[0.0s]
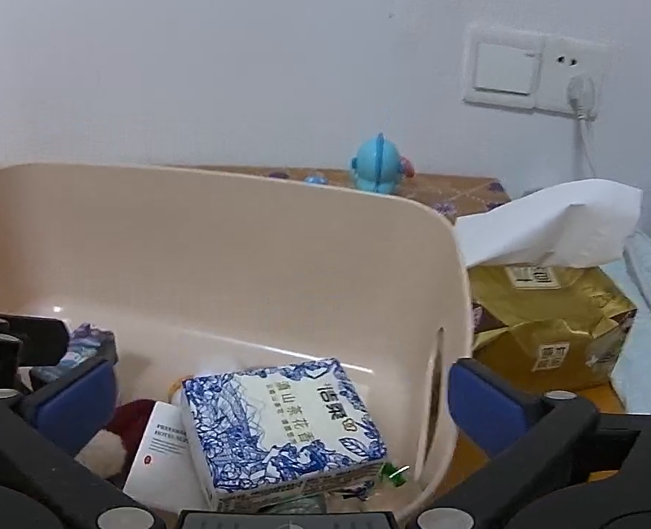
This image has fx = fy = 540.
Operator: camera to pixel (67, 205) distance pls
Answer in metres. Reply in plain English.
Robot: Close to 0.327 m.
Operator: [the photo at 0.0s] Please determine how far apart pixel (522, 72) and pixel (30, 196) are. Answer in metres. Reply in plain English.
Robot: Around 0.508 m, point to point.
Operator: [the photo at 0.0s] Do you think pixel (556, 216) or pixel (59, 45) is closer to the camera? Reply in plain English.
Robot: That would be pixel (556, 216).
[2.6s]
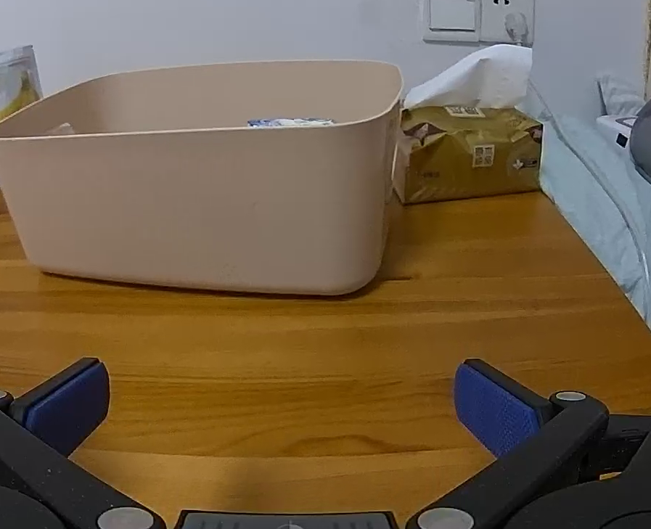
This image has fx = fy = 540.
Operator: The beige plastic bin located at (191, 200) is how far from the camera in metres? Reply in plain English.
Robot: Depth: 0.307 m.
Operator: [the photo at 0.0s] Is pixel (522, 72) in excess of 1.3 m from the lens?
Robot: no
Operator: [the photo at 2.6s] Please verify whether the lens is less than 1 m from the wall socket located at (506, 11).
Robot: yes
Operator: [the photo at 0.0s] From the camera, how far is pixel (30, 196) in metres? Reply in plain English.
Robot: Estimated at 0.323 m.
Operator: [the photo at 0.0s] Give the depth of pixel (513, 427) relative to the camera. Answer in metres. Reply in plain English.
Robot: Around 0.104 m.
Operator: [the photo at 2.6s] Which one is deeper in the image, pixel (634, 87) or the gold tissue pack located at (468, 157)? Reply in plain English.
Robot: Pixel (634, 87) is farther.
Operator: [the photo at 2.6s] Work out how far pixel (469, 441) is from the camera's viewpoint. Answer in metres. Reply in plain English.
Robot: Around 0.245 m.
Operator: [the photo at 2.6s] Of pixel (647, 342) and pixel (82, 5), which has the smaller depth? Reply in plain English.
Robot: The nearer one is pixel (647, 342).
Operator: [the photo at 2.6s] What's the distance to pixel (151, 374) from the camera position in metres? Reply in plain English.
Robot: Close to 0.293 m.
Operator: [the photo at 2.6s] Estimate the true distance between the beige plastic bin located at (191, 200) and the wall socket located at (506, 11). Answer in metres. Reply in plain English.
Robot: Approximately 0.625 m.
